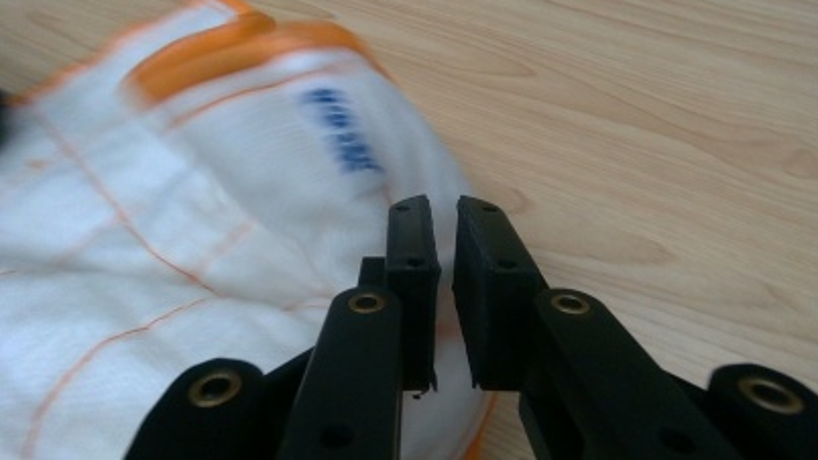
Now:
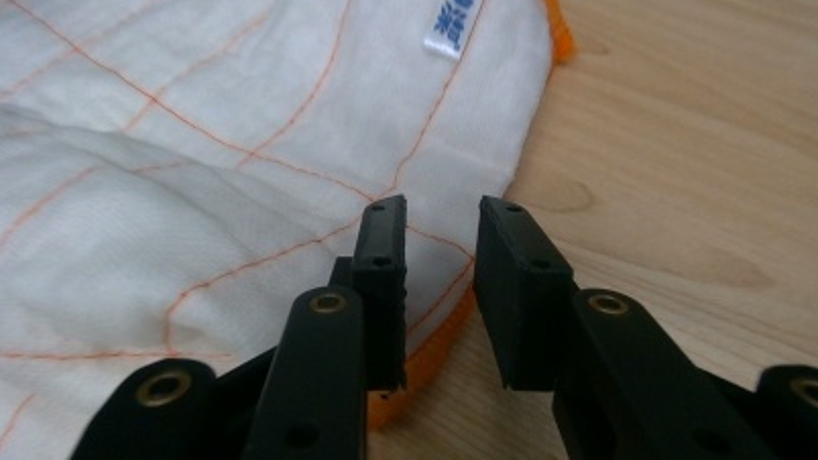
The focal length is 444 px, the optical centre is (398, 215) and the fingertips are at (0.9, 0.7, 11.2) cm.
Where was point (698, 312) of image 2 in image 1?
[617, 288]
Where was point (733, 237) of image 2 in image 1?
[643, 223]
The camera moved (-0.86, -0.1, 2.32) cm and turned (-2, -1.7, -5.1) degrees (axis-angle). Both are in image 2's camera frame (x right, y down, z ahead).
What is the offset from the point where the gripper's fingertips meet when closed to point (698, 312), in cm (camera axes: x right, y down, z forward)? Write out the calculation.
Same point in image 1: (617, 288)
Lens distortion: small
Without the rotation = (617, 288) rotated by (2, 1.7, 5.1) degrees = (625, 293)
Parallax in x = 625 - 698 = -73 px
Pixels from centre = 625 - 398 = 227 px
Depth = (focal length · move right - pixels from centre · move ahead) / parallax = (444 · (-0.86) - 227 · 2.32) / (-73) = (-381.84 - 526.64) / (-73) = -908.48 / (-73) = 12.4 cm
Right of the camera ≈ 8.5 cm
Down from the camera ≈ 2.8 cm
Offset = (right, down, depth) - fingertips = (8.5, 2.8, 12.4) - (0.9, 0.7, 11.2) = (7.6, 2.1, 1.2) cm
Between the fingers? no
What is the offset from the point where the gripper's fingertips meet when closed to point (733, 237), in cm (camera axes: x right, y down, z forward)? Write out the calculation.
Same point in image 1: (643, 223)
Lens distortion: small
Without the rotation = (643, 223) rotated by (2, 1.7, 5.1) degrees = (659, 230)
Parallax in x = 659 - 733 = -74 px
Pixels from centre = 659 - 398 = 261 px
Depth = (focal length · move right - pixels from centre · move ahead) / parallax = (444 · (-0.86) - 261 · 2.32) / (-74) = (-381.84 - 605.52) / (-74) = -987.36 / (-74) = 13.3 cm
Right of the camera = (x - centre x) · depth / focal length = (733 - 398) · 13.3 / 444 = 10.0 cm
Down from the camera = (y - centre y) · depth / focal length = (237 - 215) · 13.3 / 444 = 0.7 cm
Offset = (right, down, depth) - fingertips = (10.0, 0.7, 13.3) - (0.9, 0.7, 11.2) = (9.1, 0.0, 2.1) cm
Between the fingers? no
